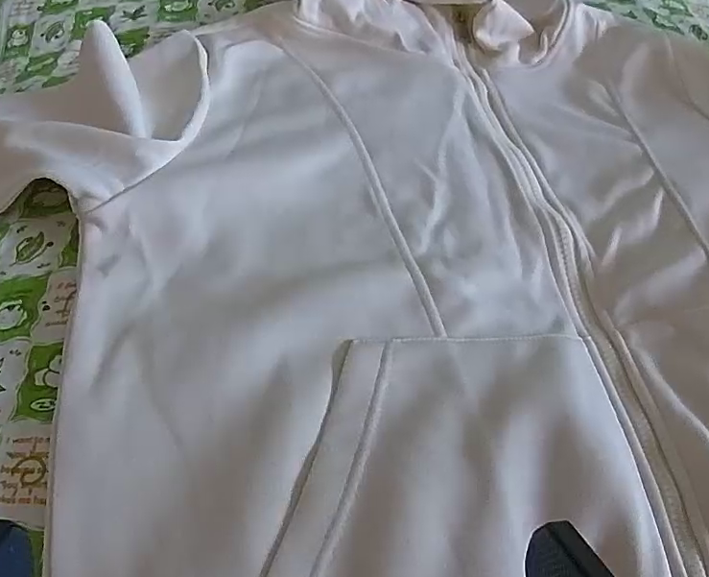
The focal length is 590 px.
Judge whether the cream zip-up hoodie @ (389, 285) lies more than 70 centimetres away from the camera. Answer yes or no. no
